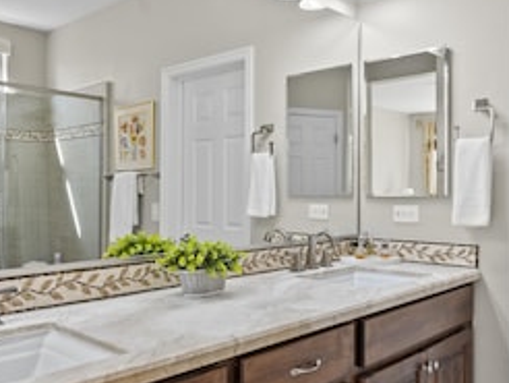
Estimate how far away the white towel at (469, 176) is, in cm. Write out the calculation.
Endpoints: (473, 136), (471, 227)
Actual size ≈ 37.5 cm
Apparent size = √((473 − 471)² + (227 − 136)²) = 91 px
Focal length ≈ 570 px
Distance = focal length × actual size ÷ apparent size = 570 × 37.5 ÷ 91 = 234.9 cm
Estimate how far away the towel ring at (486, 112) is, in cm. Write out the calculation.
Endpoints: (473, 101), (494, 139)
Actual size ≈ 18.3 cm
Apparent size = √((494 − 473)² + (139 − 101)²) = 43 px
Distance = focal length × actual size ÷ apparent size = 570 × 18.3 ÷ 43 = 242.6 cm
